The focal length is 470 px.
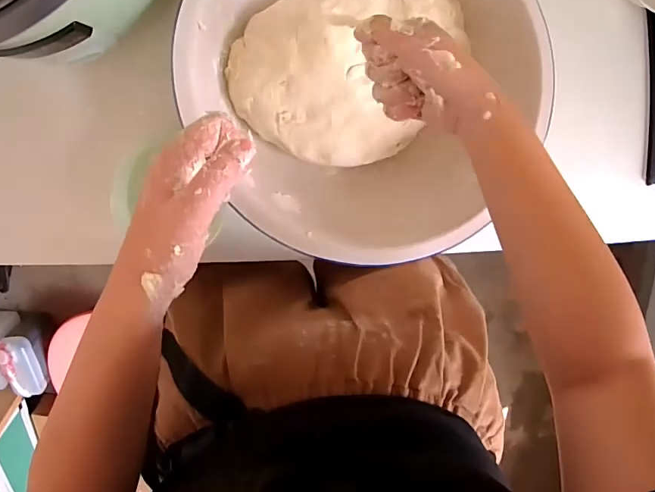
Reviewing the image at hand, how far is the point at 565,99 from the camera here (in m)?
0.485

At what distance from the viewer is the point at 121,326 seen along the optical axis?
0.258 meters

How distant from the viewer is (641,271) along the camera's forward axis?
4.265 feet

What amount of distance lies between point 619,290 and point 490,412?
181mm

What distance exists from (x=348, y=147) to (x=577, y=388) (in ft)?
1.015

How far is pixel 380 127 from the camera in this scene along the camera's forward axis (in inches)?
18.14

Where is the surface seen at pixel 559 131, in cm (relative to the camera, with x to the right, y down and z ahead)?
(27.9, -13.1, 49.5)

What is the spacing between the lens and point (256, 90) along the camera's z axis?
414 mm

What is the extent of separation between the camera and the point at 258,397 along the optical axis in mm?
361

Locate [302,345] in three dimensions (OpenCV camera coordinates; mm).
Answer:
(-20, 84, 387)

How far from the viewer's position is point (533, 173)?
28.2 cm

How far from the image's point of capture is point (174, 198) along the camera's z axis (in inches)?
9.38

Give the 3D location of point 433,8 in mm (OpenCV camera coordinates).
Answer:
(109, -229, 407)

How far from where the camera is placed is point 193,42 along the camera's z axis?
35.3cm
